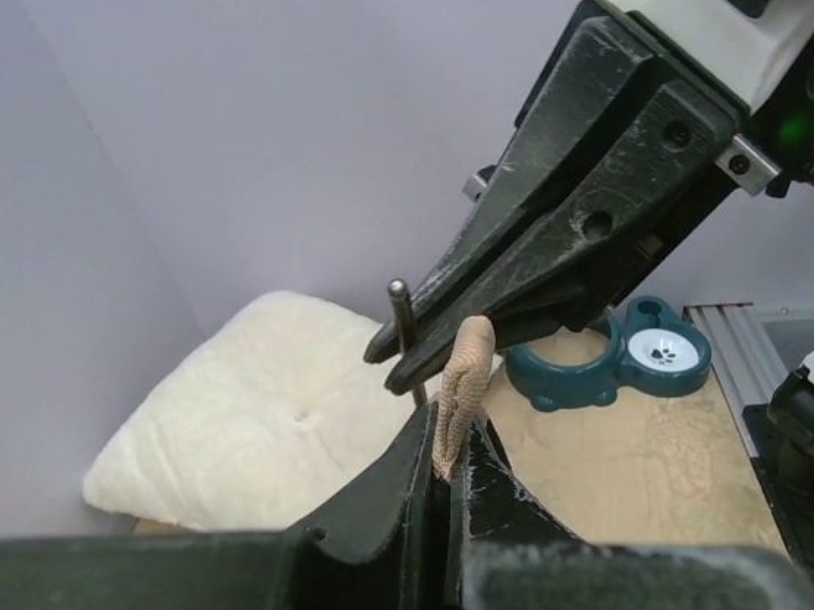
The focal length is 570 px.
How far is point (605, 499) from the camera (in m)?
0.624
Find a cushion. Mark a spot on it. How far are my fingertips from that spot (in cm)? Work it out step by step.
Where the fingertips would meet: at (447, 420), depth ≈ 14.8 cm
Cushion: at (275, 412), depth ≈ 64.9 cm
Forward = object depth - fingertip depth = 64.9 - 14.8 = 50.1 cm
Right of the fingertips ≈ -22.4 cm
Down from the fingertips ≈ 7.5 cm
Distance = √(forward² + right² + down²) = √(50.1² + (-22.4)² + 7.5²) = 55.4 cm
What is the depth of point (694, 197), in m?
0.190
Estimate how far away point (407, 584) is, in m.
0.066
